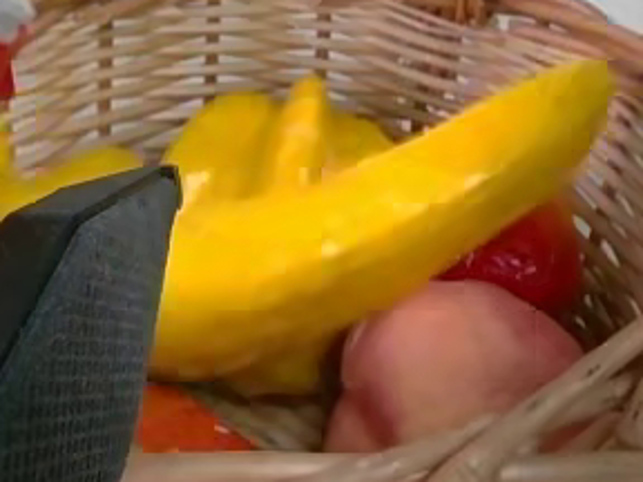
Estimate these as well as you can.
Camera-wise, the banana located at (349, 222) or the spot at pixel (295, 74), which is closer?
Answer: The banana located at (349, 222)
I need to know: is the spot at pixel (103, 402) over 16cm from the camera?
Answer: No
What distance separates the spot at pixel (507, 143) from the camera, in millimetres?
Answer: 192mm
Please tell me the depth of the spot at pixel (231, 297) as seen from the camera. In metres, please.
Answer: 0.19m
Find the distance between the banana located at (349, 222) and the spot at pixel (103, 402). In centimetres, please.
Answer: 11cm
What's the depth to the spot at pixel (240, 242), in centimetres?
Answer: 19cm
